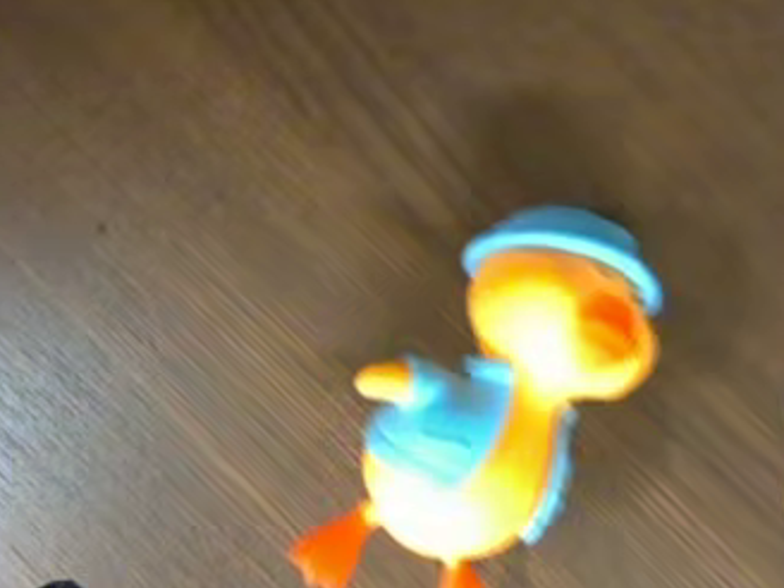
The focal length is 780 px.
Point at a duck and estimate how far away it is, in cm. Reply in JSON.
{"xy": [467, 431], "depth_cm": 20.3}
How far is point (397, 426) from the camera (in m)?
0.21
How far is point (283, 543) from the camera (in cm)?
25.5
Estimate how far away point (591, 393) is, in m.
0.21
